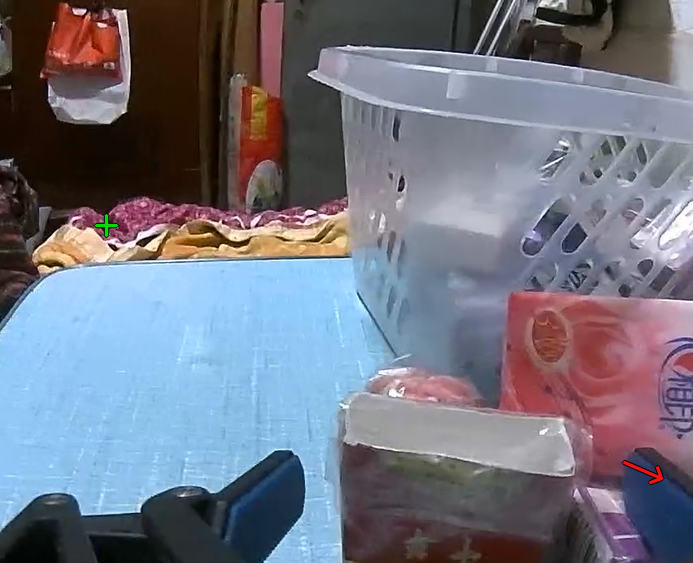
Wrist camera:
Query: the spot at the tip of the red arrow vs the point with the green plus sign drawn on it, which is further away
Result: The point with the green plus sign drawn on it.
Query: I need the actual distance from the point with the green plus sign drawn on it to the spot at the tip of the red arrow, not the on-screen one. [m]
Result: 1.20 m.
